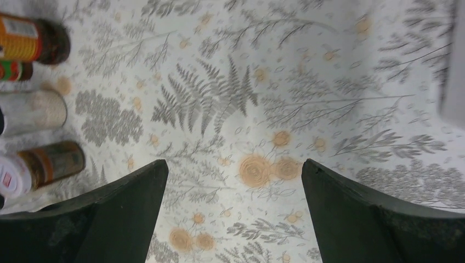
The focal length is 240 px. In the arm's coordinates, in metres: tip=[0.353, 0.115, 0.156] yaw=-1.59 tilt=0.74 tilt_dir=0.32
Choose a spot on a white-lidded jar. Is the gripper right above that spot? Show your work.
White-lidded jar: at (15, 173)
Spot straight below the gripper: (271, 127)
Error right in the image ≈ -0.317 m
Error up in the image ≈ -0.060 m
Image right, in the arm's axes = (cos(yaw), sin(yaw)) = (cos(-1.59), sin(-1.59)) = (-0.019, -1.000)
Image up, in the arm's axes = (-sin(yaw), cos(yaw)) = (1.000, -0.019)
Move = error right × image right + error up × image up = -0.317 × (-0.019, -1.000) + (-0.060) × (1.000, -0.019) = (-0.054, 0.318) m
Target = tip + move = (0.353, 0.115) + (-0.054, 0.318) = (0.299, 0.433) m
Length of the move = √((-0.054)² + 0.318²) = 0.323 m
Lined up (within 0.02 m)? 0.323 ≥ 0.02, so no
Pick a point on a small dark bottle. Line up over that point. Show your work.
Small dark bottle: at (34, 38)
Spot straight below the gripper: (271, 127)
Error right in the image ≈ -0.306 m
Error up in the image ≈ 0.115 m
Image right, in the arm's axes = (cos(yaw), sin(yaw)) = (cos(-1.59), sin(-1.59)) = (-0.019, -1.000)
Image up, in the arm's axes = (-sin(yaw), cos(yaw)) = (1.000, -0.019)
Move = error right × image right + error up × image up = -0.306 × (-0.019, -1.000) + 0.115 × (1.000, -0.019) = (0.121, 0.304) m
Target = tip + move = (0.353, 0.115) + (0.121, 0.304) = (0.474, 0.419) m
Length of the move = √(0.121² + 0.304²) = 0.327 m
Already lined up (within 0.02 m)? 0.327 ≥ 0.02, so no
